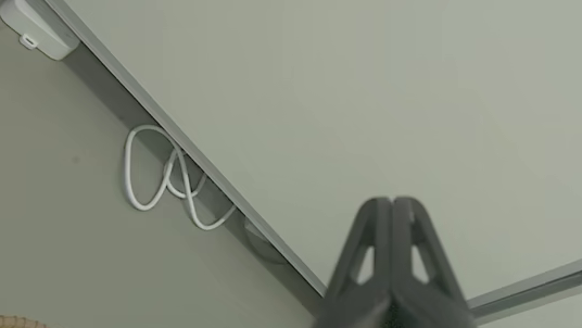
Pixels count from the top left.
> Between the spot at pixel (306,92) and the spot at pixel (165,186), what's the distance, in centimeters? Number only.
27.1
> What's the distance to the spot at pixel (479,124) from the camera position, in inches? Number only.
27.6
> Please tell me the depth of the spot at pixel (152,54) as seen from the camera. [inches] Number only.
29.6
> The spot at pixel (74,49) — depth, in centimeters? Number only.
79.2
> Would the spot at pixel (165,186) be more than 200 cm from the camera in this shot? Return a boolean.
False
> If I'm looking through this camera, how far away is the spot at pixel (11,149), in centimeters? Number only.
68.2
